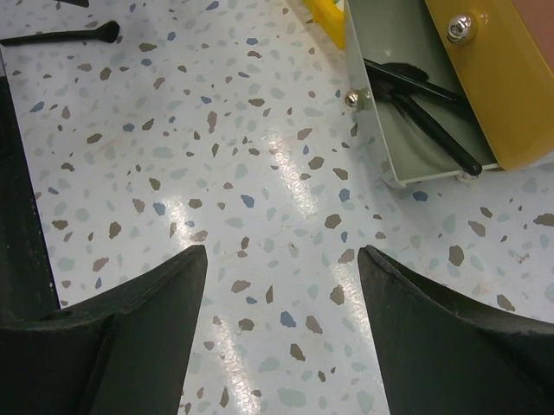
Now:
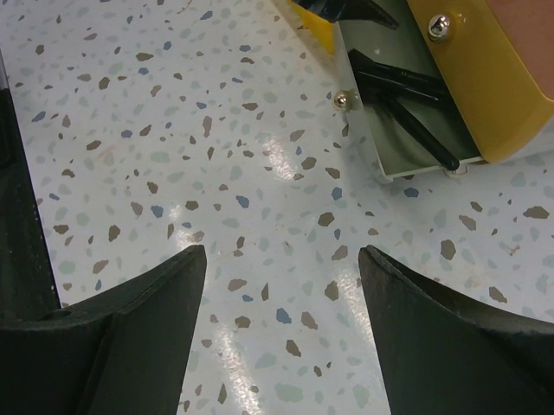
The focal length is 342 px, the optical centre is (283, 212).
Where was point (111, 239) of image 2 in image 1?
[111, 237]
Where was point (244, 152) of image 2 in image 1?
[250, 150]
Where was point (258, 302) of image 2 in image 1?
[262, 304]
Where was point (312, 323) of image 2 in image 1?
[317, 327]
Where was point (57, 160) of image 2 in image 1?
[56, 153]
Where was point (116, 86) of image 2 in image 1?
[118, 77]
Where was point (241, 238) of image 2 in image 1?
[246, 238]
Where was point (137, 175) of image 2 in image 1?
[139, 170]
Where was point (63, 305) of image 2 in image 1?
[62, 303]
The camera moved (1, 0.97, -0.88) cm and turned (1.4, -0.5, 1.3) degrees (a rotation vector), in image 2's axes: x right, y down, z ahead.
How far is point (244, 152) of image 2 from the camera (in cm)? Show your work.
Match in image 1: (250, 150)
Lens distortion: small
With the camera's turn undone = (250, 150) rotated by (-1.4, 0.5, -1.3) degrees = (252, 159)
Parallax in x = 252 - 244 = 8 px, too small to triangulate
Estimated depth ≈ 41.4 cm
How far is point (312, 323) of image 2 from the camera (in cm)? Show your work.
Match in image 1: (317, 327)
Lens distortion: small
With the camera's turn undone = (317, 327) rotated by (-1.4, 0.5, -1.3) degrees = (323, 336)
Parallax in y = 336 - 323 = 13 px
Pixels from centre = 336 - 212 = 124 px
Depth = (focal length * move down - pixels from centre * move ahead) / parallax = (342 * 0.97 - 124 * (-0.88)) / 13 = (331.74 - (-109.12)) / 13 = 440.86 / 13 = 33.9 cm
